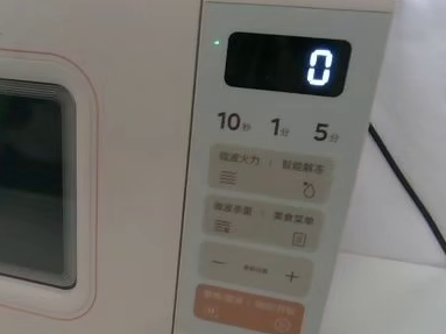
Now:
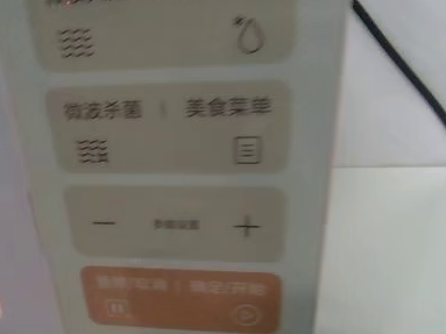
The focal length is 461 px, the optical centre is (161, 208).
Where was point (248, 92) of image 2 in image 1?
[304, 213]
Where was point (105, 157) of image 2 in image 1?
[228, 230]
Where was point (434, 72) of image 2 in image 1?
[430, 195]
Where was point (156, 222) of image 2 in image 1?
[245, 266]
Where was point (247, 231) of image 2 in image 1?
[291, 278]
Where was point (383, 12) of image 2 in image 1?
[397, 146]
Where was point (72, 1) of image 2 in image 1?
[232, 160]
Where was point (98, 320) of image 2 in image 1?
[198, 315]
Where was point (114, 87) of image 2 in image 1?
[241, 199]
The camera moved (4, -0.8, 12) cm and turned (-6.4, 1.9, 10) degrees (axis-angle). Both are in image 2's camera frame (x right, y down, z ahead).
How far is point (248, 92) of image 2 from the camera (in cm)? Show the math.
Same point in image 1: (304, 213)
Lens distortion: small
With the camera's turn undone = (304, 213) rotated by (6.4, -1.9, -10) degrees = (283, 138)
Disparity in y = 138 - 92 = 46 px
Pixels from centre = 138 - 208 = -70 px
Depth = (focal length * move down - pixels from centre * move ahead) / disparity = (461 * (-0.8) - (-70) * 12) / 46 = (-368.8 - (-840)) / 46 = 471.2 / 46 = 10.2 cm
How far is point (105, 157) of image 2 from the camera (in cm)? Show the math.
Same point in image 1: (228, 230)
Lens distortion: small
With the camera's turn undone = (228, 230) rotated by (6.4, -1.9, -10) degrees = (211, 168)
Disparity in x = 211 - 105 = 106 px
Pixels from centre = 211 - 161 = 50 px
Depth = (focal length * move right - pixels from centre * move ahead) / disparity = (461 * 4 - 50 * 12) / 106 = (1844 - 600) / 106 = 1244 / 106 = 11.7 cm
